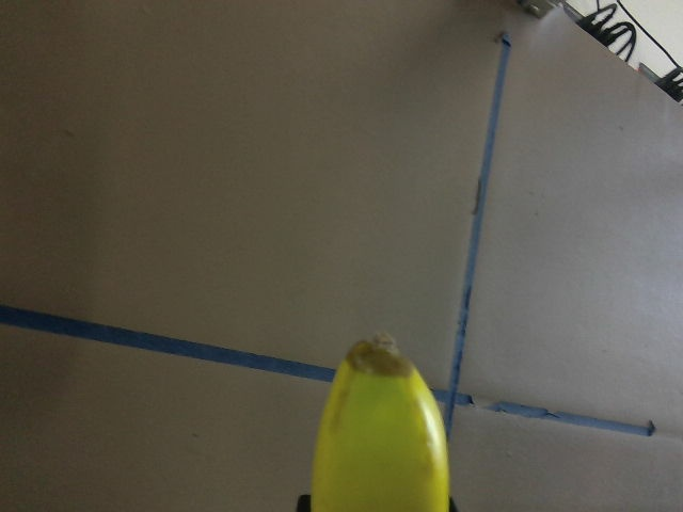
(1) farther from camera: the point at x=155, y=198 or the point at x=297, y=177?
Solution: point at x=297, y=177
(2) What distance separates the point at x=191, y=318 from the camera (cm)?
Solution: 32.7
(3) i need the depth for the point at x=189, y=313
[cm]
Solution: 32.6
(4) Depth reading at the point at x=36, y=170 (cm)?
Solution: 28.6
